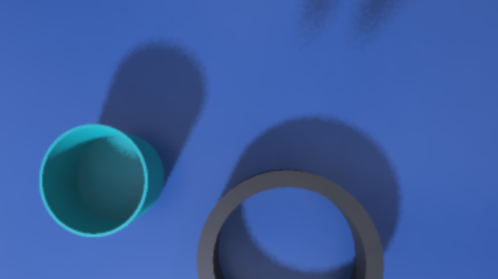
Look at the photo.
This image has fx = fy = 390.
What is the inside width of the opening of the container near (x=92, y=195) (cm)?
5.2 cm
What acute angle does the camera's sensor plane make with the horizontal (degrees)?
4 degrees
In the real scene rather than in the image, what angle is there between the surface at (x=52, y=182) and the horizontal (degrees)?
87 degrees
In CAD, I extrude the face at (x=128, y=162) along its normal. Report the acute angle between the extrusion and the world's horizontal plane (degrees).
90 degrees
